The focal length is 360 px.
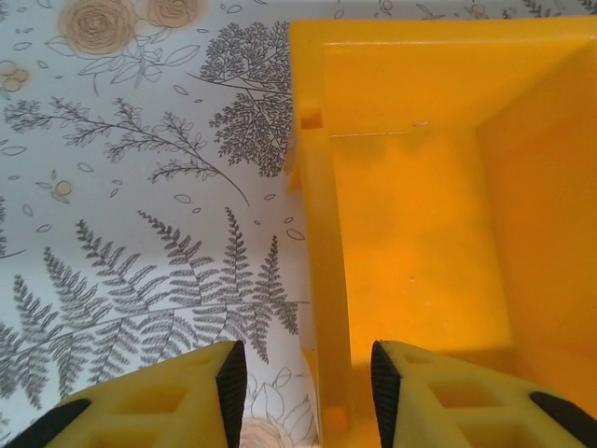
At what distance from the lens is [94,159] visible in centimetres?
18.4

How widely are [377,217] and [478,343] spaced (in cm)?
8.2

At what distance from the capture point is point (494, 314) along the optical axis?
0.611 feet

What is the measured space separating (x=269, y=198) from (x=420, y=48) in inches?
3.84

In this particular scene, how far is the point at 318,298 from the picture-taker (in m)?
0.108

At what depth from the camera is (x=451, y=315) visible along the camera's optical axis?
7.26 inches

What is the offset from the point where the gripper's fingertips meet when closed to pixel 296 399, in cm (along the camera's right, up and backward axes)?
(-0.4, -5.0, -8.0)

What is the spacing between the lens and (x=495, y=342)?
0.604 feet

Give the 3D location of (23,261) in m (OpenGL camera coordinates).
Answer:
(-0.134, -0.018, -0.173)

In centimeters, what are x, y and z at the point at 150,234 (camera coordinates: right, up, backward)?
(-7.5, -0.5, -18.0)

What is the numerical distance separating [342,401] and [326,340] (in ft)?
0.058

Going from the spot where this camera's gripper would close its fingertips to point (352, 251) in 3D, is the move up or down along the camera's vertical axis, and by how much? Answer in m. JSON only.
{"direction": "up", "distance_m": 0.021}

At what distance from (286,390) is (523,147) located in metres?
0.163

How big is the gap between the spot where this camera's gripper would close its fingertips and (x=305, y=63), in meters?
0.090

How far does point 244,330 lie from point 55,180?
121 millimetres

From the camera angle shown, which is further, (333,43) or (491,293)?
(491,293)

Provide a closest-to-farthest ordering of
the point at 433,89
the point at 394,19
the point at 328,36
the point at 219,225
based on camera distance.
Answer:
the point at 328,36
the point at 433,89
the point at 219,225
the point at 394,19

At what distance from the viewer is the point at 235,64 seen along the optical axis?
199mm

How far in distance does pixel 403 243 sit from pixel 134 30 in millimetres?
185

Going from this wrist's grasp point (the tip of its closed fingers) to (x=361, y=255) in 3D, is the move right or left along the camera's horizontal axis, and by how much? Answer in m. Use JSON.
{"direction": "right", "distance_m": 0.029}

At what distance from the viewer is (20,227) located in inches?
6.91

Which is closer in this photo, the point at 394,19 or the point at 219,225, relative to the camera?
the point at 219,225

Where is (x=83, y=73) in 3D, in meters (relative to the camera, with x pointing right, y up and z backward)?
(-0.116, 0.080, -0.191)

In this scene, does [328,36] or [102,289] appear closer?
[328,36]

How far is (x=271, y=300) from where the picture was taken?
18.1cm

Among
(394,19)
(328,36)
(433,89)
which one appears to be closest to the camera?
(328,36)

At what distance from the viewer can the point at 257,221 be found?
7.33 inches
